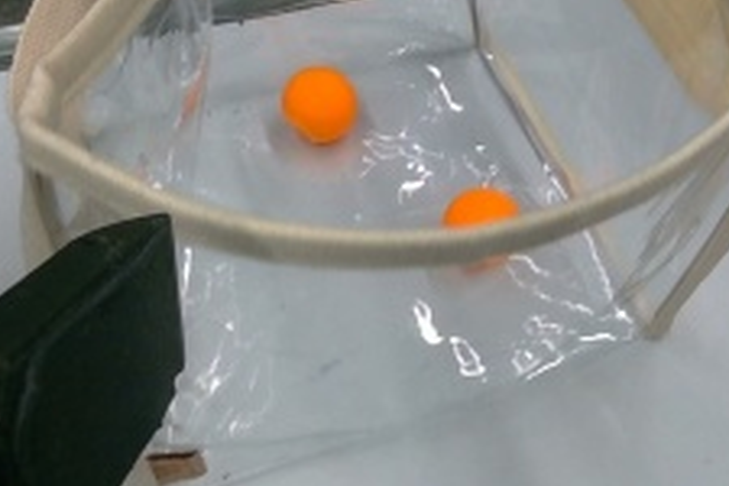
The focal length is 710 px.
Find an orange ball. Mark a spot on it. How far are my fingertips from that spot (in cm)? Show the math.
Where the fingertips would meet: pixel (482, 244), depth ≈ 11.2 cm
Orange ball: pixel (319, 92), depth ≈ 37.9 cm
Ahead = object depth − fingertip depth = 37.9 − 11.2 = 26.7 cm
Right of the fingertips ≈ -6.6 cm
Down from the fingertips ≈ -6.6 cm
Distance = √(ahead² + right² + down²) = √(26.7² + (-6.6)² + (-6.6)²) = 28.3 cm
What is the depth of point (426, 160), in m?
0.392
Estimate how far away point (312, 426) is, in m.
0.312
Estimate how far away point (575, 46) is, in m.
0.446
